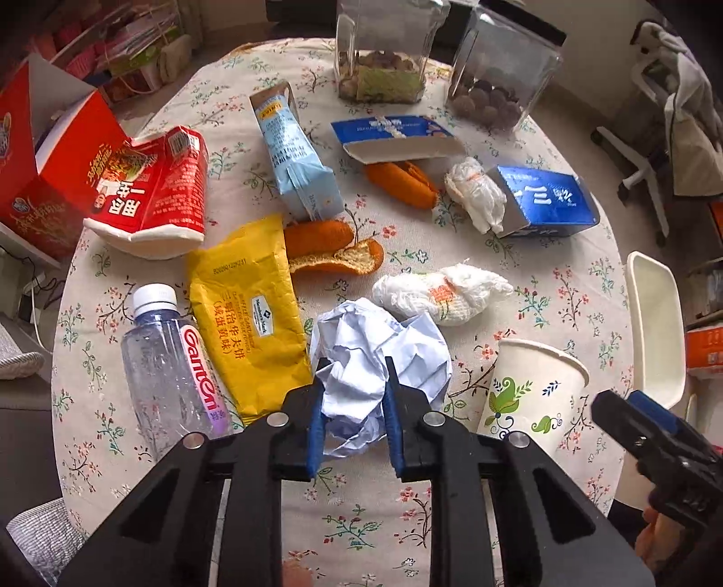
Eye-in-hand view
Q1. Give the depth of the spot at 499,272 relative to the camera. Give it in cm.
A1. Roughly 19.7 cm

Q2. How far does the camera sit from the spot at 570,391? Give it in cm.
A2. Roughly 12.2 cm

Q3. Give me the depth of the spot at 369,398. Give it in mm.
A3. Roughly 101 mm

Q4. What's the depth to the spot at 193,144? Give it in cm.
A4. Roughly 14.7 cm

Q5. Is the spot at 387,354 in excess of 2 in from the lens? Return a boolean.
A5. True

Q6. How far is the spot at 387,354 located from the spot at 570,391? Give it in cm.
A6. Roughly 11.7 cm

